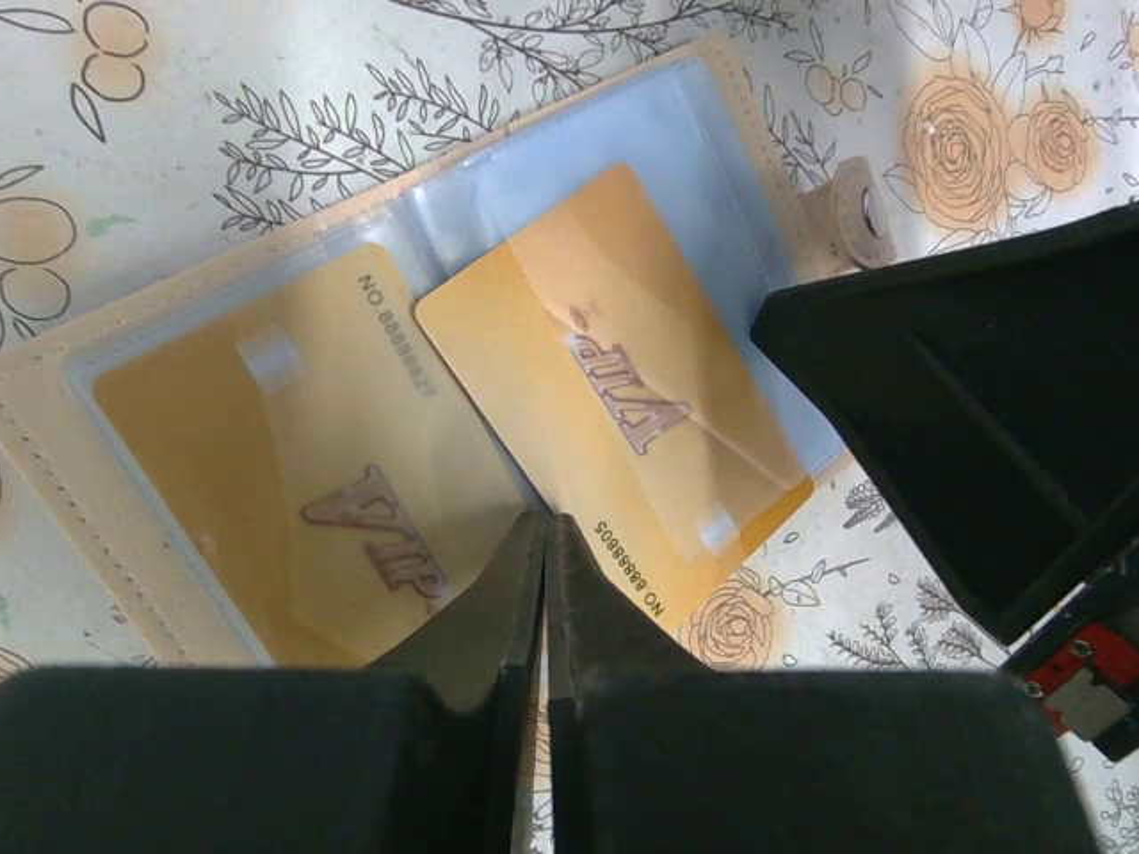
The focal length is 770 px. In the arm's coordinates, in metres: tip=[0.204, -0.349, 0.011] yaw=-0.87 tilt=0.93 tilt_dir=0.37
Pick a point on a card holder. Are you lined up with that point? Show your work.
Card holder: pixel (668, 120)
Spot straight below the gripper: (531, 525)
Error right in the image ≈ 0.028 m
Error up in the image ≈ 0.085 m
Image right, in the arm's axes = (cos(yaw), sin(yaw)) = (cos(-0.87), sin(-0.87)) = (0.645, -0.764)
Image up, in the arm's axes = (-sin(yaw), cos(yaw)) = (0.764, 0.645)
Move = error right × image right + error up × image up = 0.028 × (0.645, -0.764) + 0.085 × (0.764, 0.645) = (0.083, 0.033) m
New position = tip + move = (0.204, -0.349) + (0.083, 0.033) = (0.287, -0.316) m
Distance to move = √(0.083² + 0.033²) = 0.089 m
Lined up (within 0.02 m)? 0.089 ≥ 0.02, so no
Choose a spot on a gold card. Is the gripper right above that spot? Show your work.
Gold card: pixel (296, 418)
Spot straight below the gripper: (531, 525)
Error right in the image ≈ -0.047 m
Error up in the image ≈ 0.022 m
Image right, in the arm's axes = (cos(yaw), sin(yaw)) = (cos(-0.87), sin(-0.87)) = (0.645, -0.764)
Image up, in the arm's axes = (-sin(yaw), cos(yaw)) = (0.764, 0.645)
Move = error right × image right + error up × image up = -0.047 × (0.645, -0.764) + 0.022 × (0.764, 0.645) = (-0.014, 0.050) m
New position = tip + move = (0.204, -0.349) + (-0.014, 0.050) = (0.190, -0.299) m
Distance to move = √((-0.014)² + 0.050²) = 0.052 m
Lined up (within 0.02 m)? 0.052 ≥ 0.02, so no
